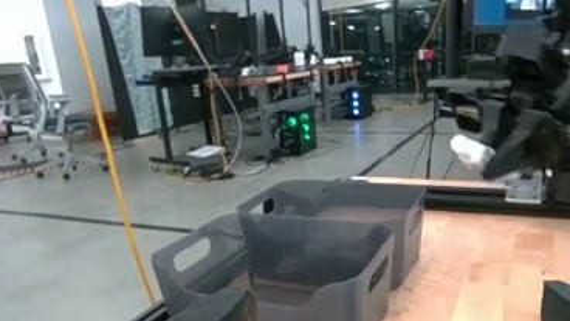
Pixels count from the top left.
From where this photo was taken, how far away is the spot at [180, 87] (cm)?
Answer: 463.4 cm
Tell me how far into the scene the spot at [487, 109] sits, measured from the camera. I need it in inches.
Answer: 19.3 in
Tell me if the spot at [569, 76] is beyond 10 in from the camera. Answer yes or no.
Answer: yes
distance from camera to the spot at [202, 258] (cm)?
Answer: 51.0 cm
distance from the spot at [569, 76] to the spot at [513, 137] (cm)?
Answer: 8.2 cm
